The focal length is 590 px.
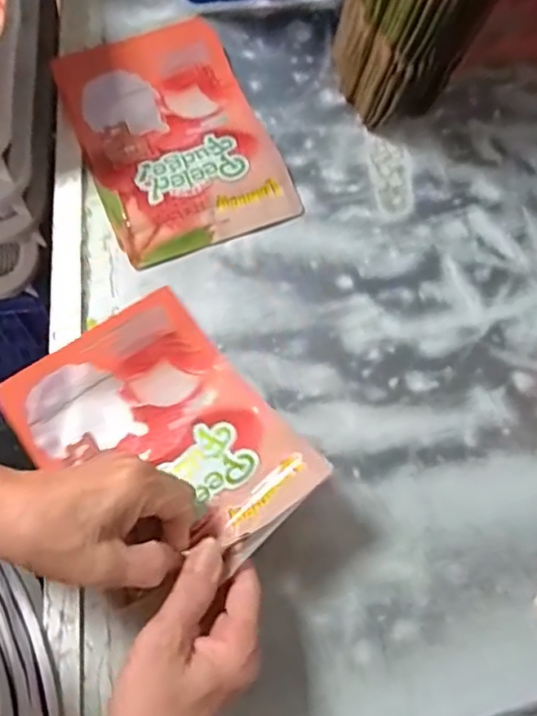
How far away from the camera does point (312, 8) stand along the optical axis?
1.944 ft

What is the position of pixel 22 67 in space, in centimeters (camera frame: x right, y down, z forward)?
(-24.7, -29.2, 55.0)

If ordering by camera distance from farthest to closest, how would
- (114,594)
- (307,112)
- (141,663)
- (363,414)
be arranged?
(307,112)
(363,414)
(114,594)
(141,663)

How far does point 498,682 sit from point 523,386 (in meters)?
0.201

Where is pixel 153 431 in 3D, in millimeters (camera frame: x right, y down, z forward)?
(-86, 53, 424)

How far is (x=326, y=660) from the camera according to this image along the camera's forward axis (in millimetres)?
388

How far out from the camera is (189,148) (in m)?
0.515

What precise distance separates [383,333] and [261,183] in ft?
0.540

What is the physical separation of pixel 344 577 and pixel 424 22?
0.393m

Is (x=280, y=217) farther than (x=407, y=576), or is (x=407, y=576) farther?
(x=280, y=217)

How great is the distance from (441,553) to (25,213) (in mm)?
496

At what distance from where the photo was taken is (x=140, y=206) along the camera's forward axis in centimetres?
48.4

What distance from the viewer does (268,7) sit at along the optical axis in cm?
59.2

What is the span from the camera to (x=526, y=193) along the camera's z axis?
53.1cm

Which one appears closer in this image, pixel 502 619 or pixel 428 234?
pixel 502 619

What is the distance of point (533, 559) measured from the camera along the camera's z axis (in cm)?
42.2

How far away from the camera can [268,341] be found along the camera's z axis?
46.0 cm

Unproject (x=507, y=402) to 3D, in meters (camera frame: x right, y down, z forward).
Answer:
(0.174, 0.031, 0.459)

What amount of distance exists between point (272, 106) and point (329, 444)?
32.4cm

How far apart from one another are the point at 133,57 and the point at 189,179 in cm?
15.6

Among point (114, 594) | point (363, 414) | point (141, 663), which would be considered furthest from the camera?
point (363, 414)

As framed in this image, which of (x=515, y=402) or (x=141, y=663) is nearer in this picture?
(x=141, y=663)

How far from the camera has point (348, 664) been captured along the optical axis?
38.9cm
